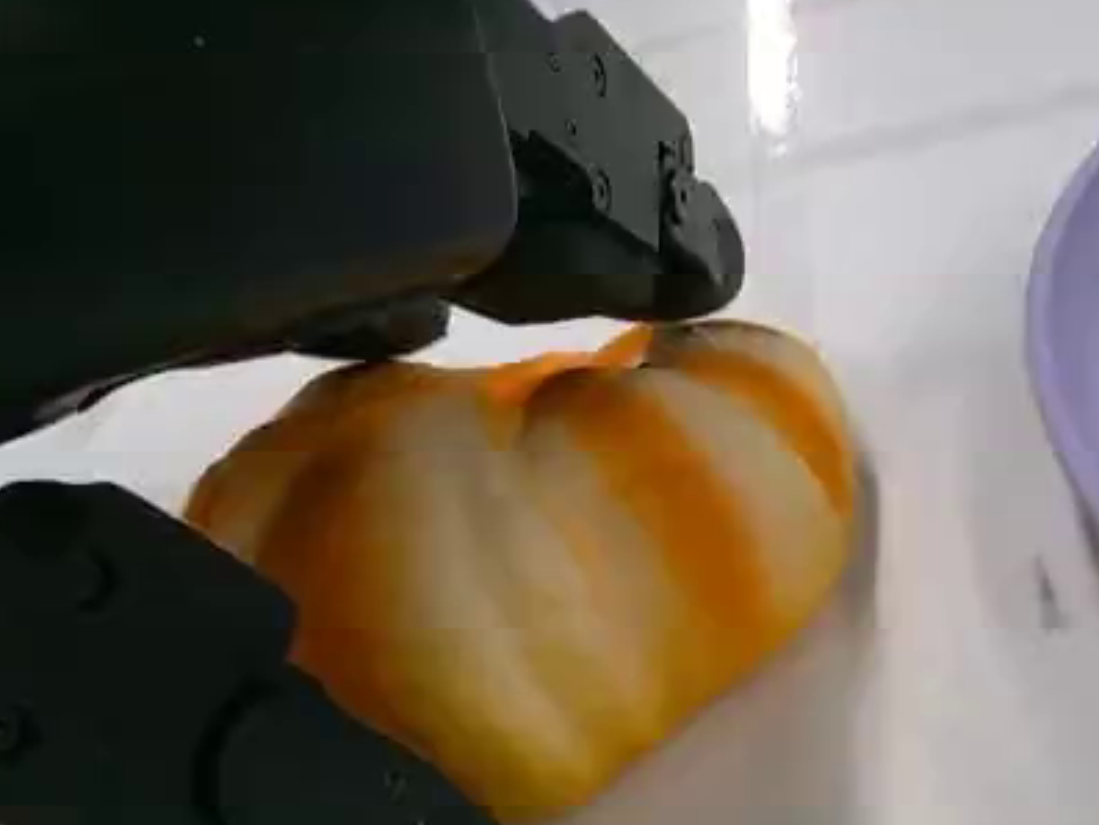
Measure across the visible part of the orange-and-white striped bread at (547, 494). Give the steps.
Physical size ≈ 5.7 cm
Edge pixels: (447, 366), (710, 702)
Size in pixels = sqrt((710 - 447)^2 + (702 - 366)^2) = 427 px
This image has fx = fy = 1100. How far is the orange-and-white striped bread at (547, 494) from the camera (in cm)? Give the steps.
Distance from the camera = focal length * physical size / size in pixels = 1100 * 5.7 / 427 = 14.7 cm
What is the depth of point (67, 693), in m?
0.085
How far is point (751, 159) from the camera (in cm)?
26.0
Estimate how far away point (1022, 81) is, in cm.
24.5
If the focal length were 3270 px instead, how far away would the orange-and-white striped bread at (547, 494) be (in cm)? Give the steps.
Distance from the camera = focal length * physical size / size in pixels = 3270 * 5.7 / 427 = 43.7 cm
